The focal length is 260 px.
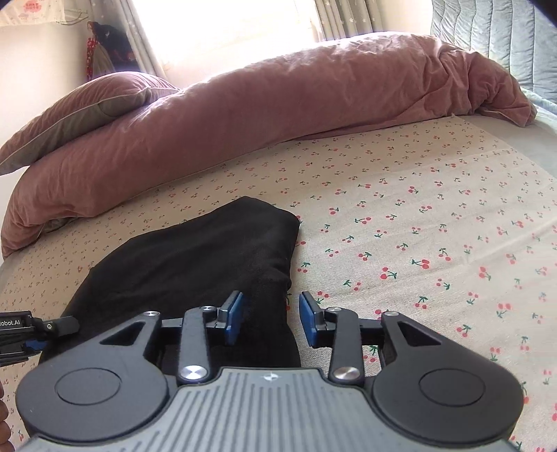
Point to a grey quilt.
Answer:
(487, 31)

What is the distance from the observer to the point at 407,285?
22.1 cm

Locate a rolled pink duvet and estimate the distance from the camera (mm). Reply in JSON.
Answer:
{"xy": [278, 104], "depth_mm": 476}

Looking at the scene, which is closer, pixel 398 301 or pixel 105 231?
pixel 398 301

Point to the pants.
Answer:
[195,257]

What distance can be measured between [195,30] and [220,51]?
32.7cm

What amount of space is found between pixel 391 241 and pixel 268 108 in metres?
0.363

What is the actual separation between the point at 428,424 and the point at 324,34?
237.1cm

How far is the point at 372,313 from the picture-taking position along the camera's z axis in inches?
8.35

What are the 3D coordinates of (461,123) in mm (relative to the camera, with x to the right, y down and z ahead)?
(488, -294, 480)

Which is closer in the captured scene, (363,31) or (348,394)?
(348,394)

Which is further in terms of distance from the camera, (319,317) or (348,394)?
(319,317)

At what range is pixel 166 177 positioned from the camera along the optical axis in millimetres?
518

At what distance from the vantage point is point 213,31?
5.567 ft

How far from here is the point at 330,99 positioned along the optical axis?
48.0 cm

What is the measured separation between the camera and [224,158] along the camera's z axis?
52.4 cm

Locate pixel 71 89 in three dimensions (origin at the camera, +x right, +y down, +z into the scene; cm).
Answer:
(-171.2, -128.3, 144.9)

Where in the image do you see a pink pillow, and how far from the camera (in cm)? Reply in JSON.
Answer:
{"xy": [87, 104], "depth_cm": 46.4}

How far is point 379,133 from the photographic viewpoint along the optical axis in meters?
0.516

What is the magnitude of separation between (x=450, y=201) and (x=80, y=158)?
29.71 inches

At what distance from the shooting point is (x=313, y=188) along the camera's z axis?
40.1 cm
